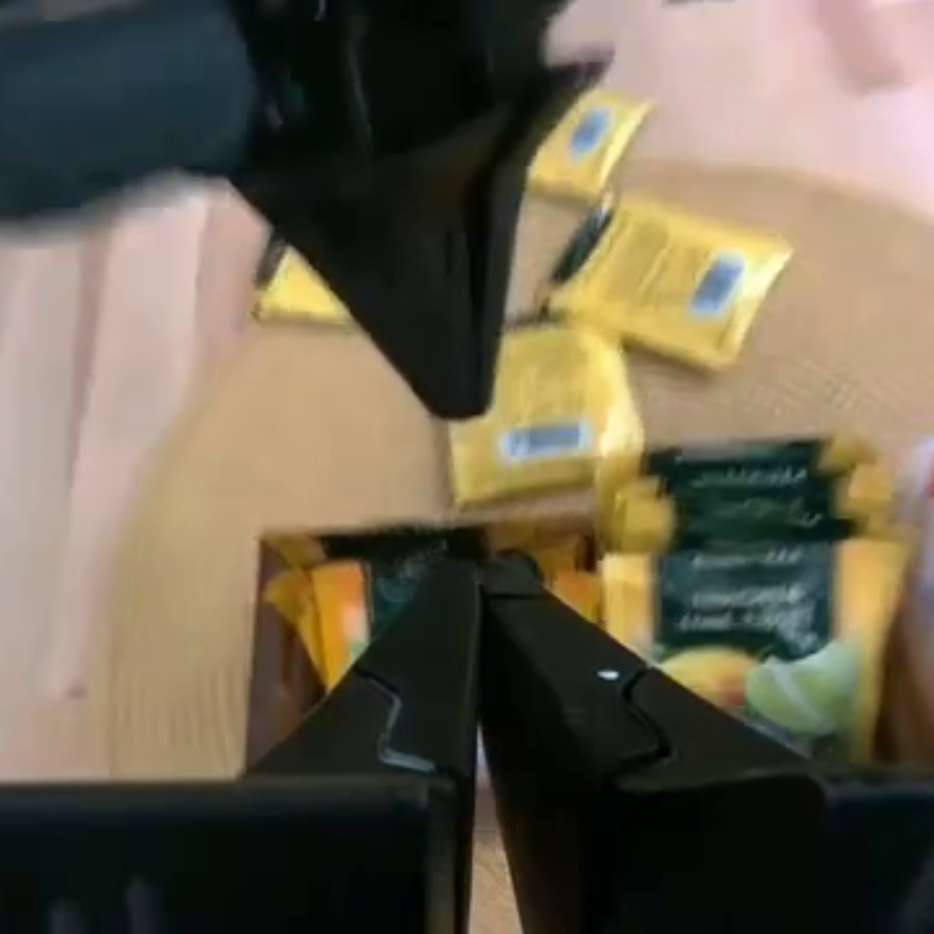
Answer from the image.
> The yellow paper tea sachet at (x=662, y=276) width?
A gripper closing on the yellow paper tea sachet at (x=662, y=276) needs an opening of about 7 cm.
